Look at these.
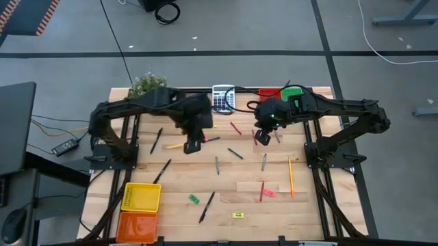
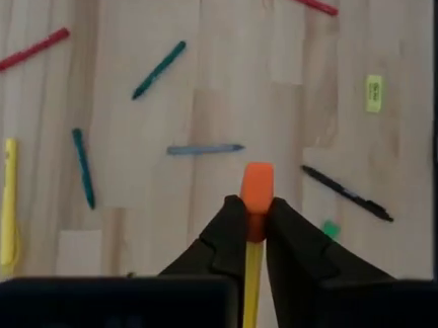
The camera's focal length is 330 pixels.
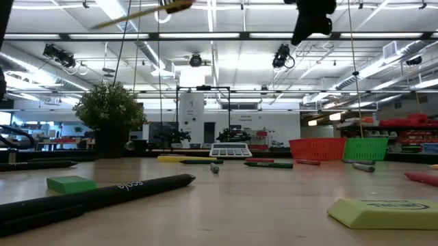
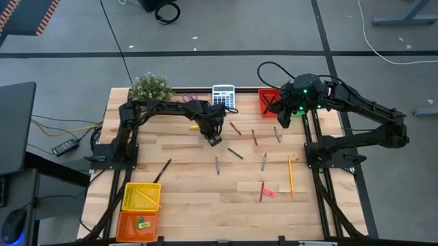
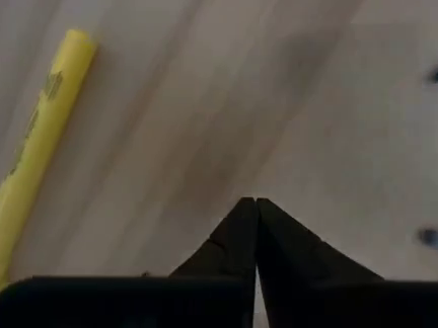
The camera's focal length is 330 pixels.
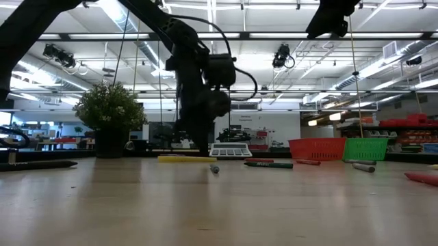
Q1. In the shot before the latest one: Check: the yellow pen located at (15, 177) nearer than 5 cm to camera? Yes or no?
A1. No.

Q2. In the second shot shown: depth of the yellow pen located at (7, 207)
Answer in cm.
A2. Approximately 33.4 cm.

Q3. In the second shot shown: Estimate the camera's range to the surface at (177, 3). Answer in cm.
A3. Approximately 38.5 cm.

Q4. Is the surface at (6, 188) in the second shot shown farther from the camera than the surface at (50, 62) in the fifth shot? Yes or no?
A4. Yes.

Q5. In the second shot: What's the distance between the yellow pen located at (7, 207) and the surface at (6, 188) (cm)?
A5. Approximately 1.9 cm.

